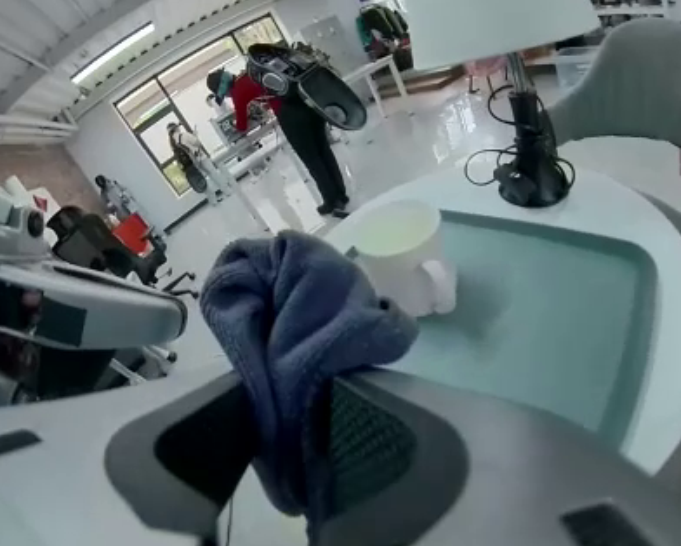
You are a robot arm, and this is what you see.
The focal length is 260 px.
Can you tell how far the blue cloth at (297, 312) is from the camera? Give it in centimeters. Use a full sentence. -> Looking through the camera, the blue cloth at (297, 312) is about 9.5 cm away.
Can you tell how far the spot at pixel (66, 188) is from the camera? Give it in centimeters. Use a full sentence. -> Looking through the camera, the spot at pixel (66, 188) is about 229.6 cm away.
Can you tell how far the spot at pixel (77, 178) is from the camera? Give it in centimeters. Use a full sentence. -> Looking through the camera, the spot at pixel (77, 178) is about 262.2 cm away.
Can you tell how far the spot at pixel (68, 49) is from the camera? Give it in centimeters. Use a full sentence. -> Looking through the camera, the spot at pixel (68, 49) is about 118.3 cm away.
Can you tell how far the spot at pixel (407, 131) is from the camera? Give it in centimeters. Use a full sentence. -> Looking through the camera, the spot at pixel (407, 131) is about 249.1 cm away.
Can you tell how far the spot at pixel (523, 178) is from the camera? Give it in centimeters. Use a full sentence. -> Looking through the camera, the spot at pixel (523, 178) is about 29.3 cm away.
